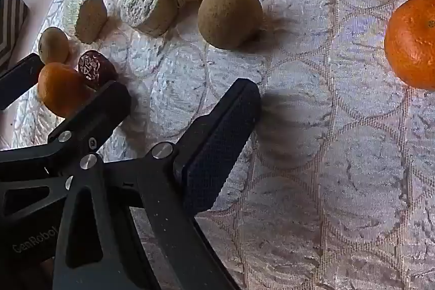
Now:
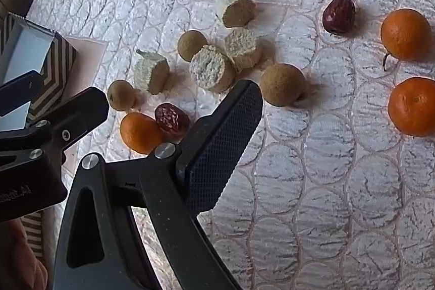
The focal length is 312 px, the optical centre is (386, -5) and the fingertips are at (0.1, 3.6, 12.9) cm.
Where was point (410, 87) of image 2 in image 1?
[420, 4]
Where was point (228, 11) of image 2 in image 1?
out of view
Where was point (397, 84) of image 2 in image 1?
[400, 6]
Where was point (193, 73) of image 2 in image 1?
[123, 8]
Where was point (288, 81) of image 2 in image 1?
[235, 6]
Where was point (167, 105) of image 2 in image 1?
[92, 52]
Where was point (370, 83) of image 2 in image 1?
[358, 16]
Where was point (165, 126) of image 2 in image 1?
[85, 78]
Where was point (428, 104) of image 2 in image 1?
out of view
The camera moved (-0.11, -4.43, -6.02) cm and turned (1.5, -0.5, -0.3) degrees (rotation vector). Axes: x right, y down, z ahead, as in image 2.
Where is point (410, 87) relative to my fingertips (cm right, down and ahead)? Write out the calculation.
Same point in image 1: (420, 4)
Lens distortion: small
With the camera's turn undone = (420, 4) rotated by (-1.5, 0.5, 0.3) degrees = (423, 12)
Parallax in y = 12 - 87 = -75 px
Pixels from centre = 12 - (-5) = 17 px
Depth = (focal length · move down - pixels from centre · move ahead) / parallax = (312 · (-4.43) - 17 · (-6.02)) / (-75) = (-1382.16 - (-102.34)) / (-75) = -1279.82 / (-75) = 17.1 cm
Right of the camera ≈ 1.3 cm
Down from the camera ≈ 5.2 cm
From the fingertips = (right, down, depth) - fingertips = (1.3, 5.2, 17.1) - (0.1, 3.6, 12.9) = (1.2, 1.6, 4.2) cm
Between the fingers? no
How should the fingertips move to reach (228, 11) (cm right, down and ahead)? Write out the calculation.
Same point in image 1: out of view, so can't triangulate
Depth ≈ 20.3 cm
Right of the camera ≈ -11.3 cm
Down from the camera ≈ 1.2 cm
From the fingertips = (right, down, depth) - fingertips = (-11.3, 1.2, 20.3) - (0.1, 3.6, 12.9) = (-11.4, -2.4, 7.4) cm
Between the fingers? no
